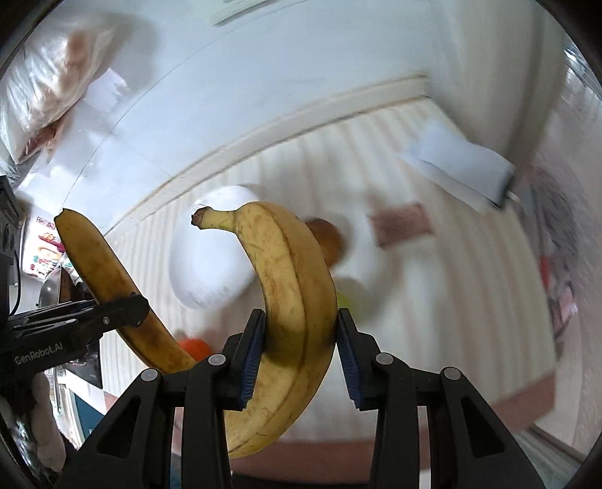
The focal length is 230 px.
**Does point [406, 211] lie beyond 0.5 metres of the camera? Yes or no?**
no

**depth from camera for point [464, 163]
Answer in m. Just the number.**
0.228

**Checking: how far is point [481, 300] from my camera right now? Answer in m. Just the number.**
0.195

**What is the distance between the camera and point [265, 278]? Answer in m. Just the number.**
0.113

